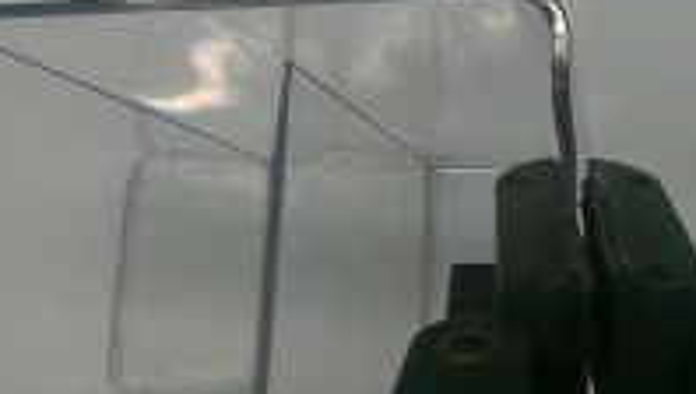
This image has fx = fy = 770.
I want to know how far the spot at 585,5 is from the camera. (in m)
Depth: 0.181 m.
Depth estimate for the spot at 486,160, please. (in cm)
Depth: 19.1 cm.
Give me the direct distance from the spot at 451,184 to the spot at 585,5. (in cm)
It comes to 5.6 cm.
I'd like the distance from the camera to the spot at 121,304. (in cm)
Its depth is about 21.7 cm.
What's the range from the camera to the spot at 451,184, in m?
It's about 0.192 m away.
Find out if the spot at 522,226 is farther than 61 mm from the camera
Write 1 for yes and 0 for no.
1
